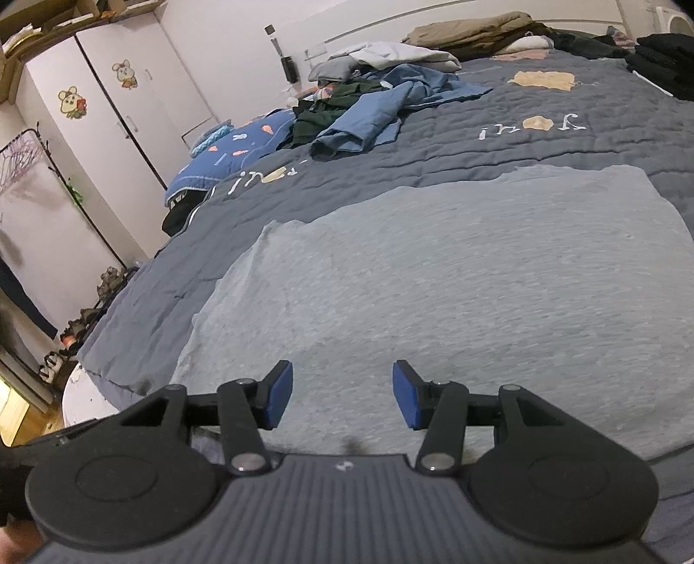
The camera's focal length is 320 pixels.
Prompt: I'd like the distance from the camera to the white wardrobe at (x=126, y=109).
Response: roughly 150.8 cm

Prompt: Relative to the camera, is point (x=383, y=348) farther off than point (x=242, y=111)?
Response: no

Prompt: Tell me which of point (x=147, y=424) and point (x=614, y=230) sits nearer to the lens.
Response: point (x=147, y=424)

